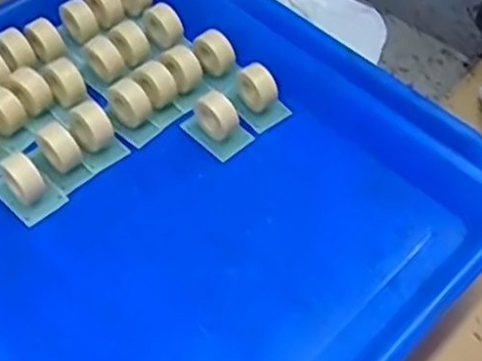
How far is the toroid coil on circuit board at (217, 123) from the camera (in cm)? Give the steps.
Opposite edges: (196, 102), (246, 146)
Actual span ≈ 4.0 cm
Span in pixels = √((246 - 196)² + (146 - 102)²) = 67 px
Focal length ≈ 690 px
Distance from the camera = focal length × actual span / span in pixels = 690 × 4.0 / 67 = 41.2 cm
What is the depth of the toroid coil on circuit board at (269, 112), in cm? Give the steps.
Opposite edges: (227, 74), (276, 125)
Actual span ≈ 4.3 cm
Span in pixels = √((276 - 227)² + (125 - 74)²) = 71 px
Distance from the camera = focal length × actual span / span in pixels = 690 × 4.3 / 71 = 41.8 cm
